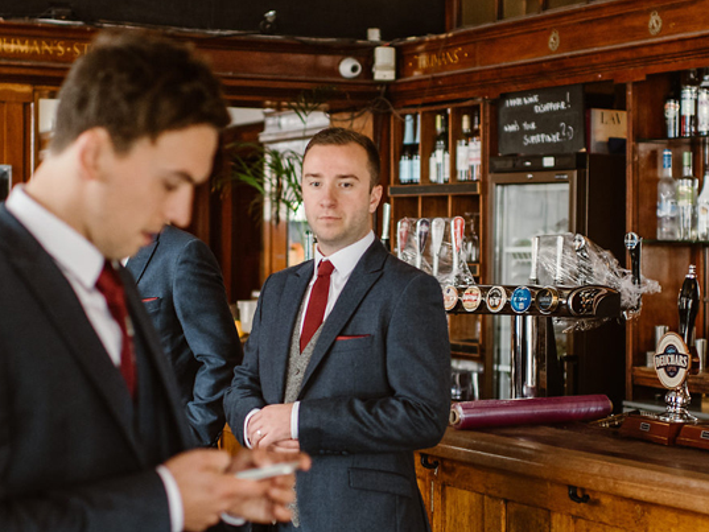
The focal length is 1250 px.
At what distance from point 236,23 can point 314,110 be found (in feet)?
2.82

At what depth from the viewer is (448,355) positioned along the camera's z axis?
2.64 metres

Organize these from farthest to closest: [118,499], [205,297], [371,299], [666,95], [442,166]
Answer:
[442,166], [666,95], [205,297], [371,299], [118,499]

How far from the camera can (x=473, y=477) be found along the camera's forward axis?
10.8 feet

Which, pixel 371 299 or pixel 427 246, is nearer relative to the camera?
pixel 371 299

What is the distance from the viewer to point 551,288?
3391 millimetres

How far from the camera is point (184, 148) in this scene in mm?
1599

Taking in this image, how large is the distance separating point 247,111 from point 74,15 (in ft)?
16.4

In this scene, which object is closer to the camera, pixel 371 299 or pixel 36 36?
pixel 371 299

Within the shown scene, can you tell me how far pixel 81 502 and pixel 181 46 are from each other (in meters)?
0.59

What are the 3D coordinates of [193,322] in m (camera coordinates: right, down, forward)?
(-0.44, 0.16, 3.44)

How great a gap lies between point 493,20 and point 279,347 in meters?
4.08

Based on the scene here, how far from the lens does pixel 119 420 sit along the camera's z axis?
160 cm

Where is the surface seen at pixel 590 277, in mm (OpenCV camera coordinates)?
(675, 34, 3540)

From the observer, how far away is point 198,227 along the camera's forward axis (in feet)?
38.2

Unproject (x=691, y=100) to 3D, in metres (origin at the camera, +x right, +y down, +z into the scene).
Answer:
(1.54, -0.76, 5.65)

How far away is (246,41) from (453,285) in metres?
3.29

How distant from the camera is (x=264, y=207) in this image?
33.8 feet

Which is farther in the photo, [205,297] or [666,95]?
[666,95]

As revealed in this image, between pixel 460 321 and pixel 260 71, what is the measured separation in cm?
172

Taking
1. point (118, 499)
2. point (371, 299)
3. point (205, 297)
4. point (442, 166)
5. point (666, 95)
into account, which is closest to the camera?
point (118, 499)

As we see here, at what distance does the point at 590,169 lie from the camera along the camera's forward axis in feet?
19.3

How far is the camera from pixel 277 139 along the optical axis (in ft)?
33.7
